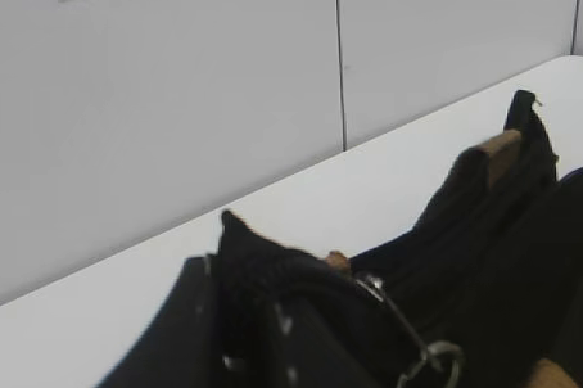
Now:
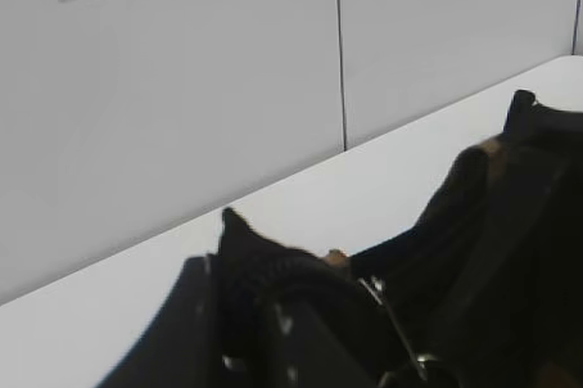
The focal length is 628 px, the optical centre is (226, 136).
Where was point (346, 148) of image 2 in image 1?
[345, 148]
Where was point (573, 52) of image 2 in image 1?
[572, 51]
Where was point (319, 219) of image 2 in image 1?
[318, 219]
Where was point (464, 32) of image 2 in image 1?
[463, 32]
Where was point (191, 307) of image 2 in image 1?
on the gripper
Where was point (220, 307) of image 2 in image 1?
on the gripper
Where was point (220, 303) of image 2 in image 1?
on the gripper
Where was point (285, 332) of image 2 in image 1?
on the gripper
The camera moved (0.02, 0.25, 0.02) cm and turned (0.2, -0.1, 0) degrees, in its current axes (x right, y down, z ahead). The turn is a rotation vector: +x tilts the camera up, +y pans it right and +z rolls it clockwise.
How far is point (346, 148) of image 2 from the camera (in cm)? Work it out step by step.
Same point in image 1: (345, 148)
Lens distortion: small
With the camera's turn undone = (345, 148) rotated by (-0.2, 0.1, 0) degrees = (346, 150)
Shift in y = 150 − 148 = 2 px, too small to triangulate
Estimated depth ≈ 72.1 cm
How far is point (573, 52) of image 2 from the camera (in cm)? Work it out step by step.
Same point in image 1: (572, 51)
Lens distortion: small
With the camera's turn undone = (572, 51) rotated by (-0.2, 0.1, 0) degrees = (573, 53)
Shift in y = 53 − 52 = 1 px, too small to triangulate
Estimated depth ≈ 87.1 cm
